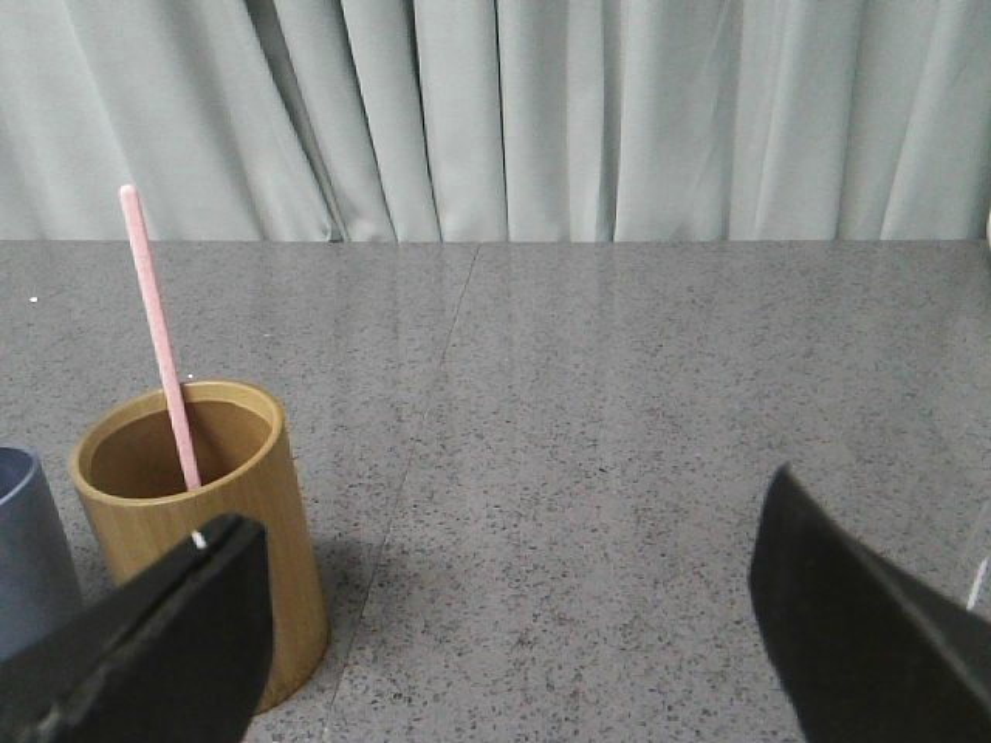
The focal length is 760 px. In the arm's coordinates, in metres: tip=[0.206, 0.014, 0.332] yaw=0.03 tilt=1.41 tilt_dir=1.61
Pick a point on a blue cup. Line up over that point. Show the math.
Blue cup: at (39, 587)
Spot straight below the gripper: below the image
Error right in the image ≈ -0.206 m
Error up in the image ≈ 0.145 m
Image right, in the arm's axes = (cos(yaw), sin(yaw)) = (cos(0.03), sin(0.03)) = (1.000, 0.030)
Image up, in the arm's axes = (-sin(yaw), cos(yaw)) = (-0.030, 1.000)
Move = error right × image right + error up × image up = -0.206 × (1.000, 0.030) + 0.145 × (-0.030, 1.000) = (-0.210, 0.139) m
Goal = tip + move = (0.206, 0.014) + (-0.210, 0.139) = (-0.004, 0.153) m
Length of the move = √((-0.210)² + 0.139²) = 0.252 m
Already lined up (within 0.02 m)? 0.252 ≥ 0.02, so no
